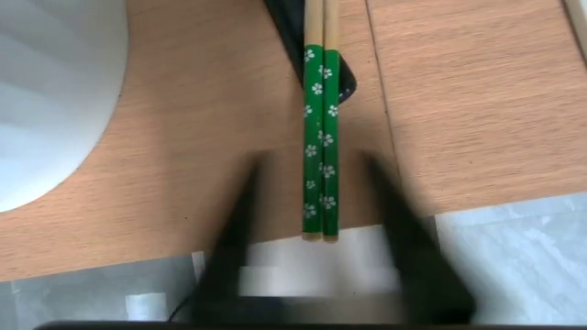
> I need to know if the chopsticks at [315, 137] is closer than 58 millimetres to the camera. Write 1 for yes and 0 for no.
0
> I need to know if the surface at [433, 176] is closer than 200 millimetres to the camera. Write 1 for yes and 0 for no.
1
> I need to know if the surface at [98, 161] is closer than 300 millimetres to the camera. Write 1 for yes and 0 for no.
1
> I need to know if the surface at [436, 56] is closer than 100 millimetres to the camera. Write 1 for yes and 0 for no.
0
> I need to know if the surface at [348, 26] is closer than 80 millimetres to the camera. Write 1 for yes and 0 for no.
0
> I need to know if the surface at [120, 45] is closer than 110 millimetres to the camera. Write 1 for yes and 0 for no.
0
